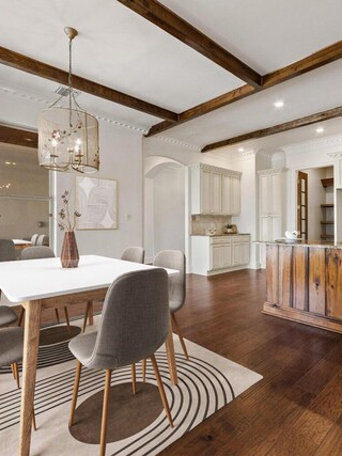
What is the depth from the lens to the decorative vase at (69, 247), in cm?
225.6
